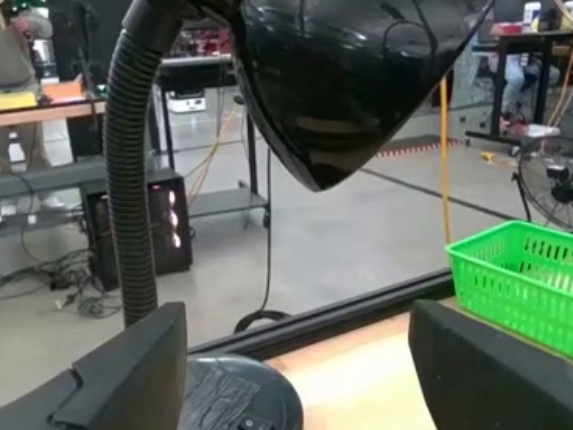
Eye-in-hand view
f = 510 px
Next: depth of the spot at (59,56) minus depth of the spot at (408,77). 2.61 m.
Tell me how far it is between the spot at (428,242) and the spot at (164,170). 1.42 m.
Where along the depth axis is the spot at (89,271), counting from the camera? 2.40 m.
From the spot at (383,349), how far is the spot at (59,56)? 2.92 m.
